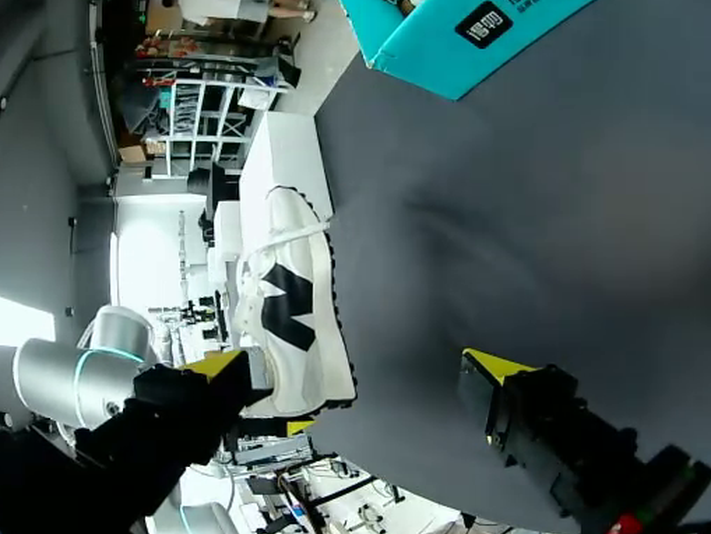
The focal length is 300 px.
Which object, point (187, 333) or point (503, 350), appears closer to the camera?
point (503, 350)

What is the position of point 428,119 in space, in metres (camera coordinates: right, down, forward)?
(0.113, -0.227, 0.405)

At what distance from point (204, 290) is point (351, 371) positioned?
14.201 ft

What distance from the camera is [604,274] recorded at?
0.727 feet

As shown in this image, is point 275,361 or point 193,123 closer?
point 275,361

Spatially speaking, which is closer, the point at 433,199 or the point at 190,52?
the point at 433,199

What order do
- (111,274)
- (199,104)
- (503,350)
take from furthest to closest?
(111,274)
(199,104)
(503,350)

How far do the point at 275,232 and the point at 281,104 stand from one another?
11.686 ft

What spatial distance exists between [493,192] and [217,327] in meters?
4.266

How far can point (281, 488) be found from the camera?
1.791 metres

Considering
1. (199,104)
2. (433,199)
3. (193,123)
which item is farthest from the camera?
(193,123)

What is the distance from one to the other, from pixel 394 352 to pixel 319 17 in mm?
3363

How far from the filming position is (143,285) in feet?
12.881

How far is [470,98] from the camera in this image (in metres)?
0.334

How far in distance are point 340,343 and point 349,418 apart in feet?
1.639

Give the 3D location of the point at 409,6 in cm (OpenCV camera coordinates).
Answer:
(10.1, -47.6, 37.4)

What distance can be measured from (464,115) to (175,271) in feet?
16.237

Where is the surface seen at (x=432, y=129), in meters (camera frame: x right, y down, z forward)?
(0.118, -0.208, 0.401)

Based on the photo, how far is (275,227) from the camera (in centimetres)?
34.0

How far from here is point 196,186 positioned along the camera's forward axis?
4.135 metres

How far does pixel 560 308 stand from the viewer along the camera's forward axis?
0.268 m

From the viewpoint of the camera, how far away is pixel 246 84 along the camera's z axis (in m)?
2.752

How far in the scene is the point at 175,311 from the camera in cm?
154.1
